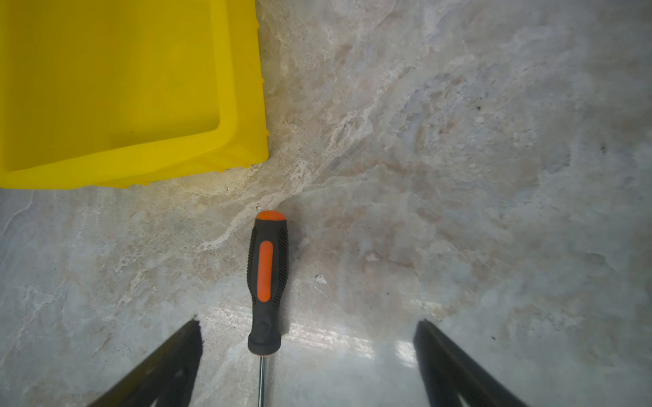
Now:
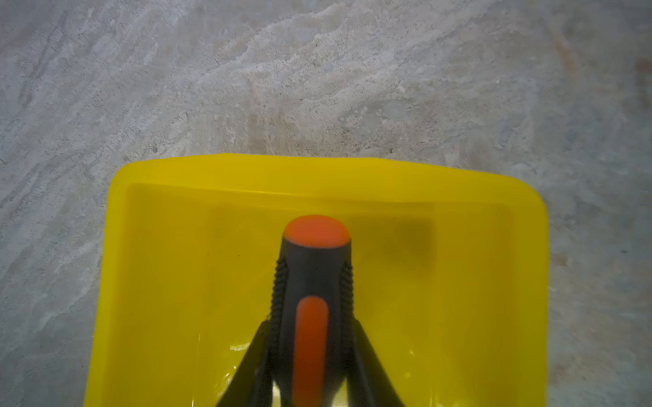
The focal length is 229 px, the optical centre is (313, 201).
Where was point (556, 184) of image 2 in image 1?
out of view
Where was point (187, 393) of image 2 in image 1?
[97, 79]
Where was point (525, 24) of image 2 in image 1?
out of view
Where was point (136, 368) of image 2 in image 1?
out of view
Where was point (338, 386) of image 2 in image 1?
on the gripper
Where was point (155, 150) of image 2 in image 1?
out of view
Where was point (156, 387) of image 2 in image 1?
[56, 28]
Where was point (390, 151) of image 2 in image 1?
out of view
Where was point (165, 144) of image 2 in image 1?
out of view
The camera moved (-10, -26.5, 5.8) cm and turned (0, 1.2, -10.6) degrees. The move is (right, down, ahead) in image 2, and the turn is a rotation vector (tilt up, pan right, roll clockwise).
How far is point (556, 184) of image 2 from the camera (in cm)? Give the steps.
In image 1: out of view, so can't triangulate
Estimated depth ≈ 14.3 cm
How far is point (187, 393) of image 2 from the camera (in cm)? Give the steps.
In image 1: (97, 79)
Lens distortion: small, but non-square pixels can throw off triangulation
Estimated depth ≈ 15.4 cm
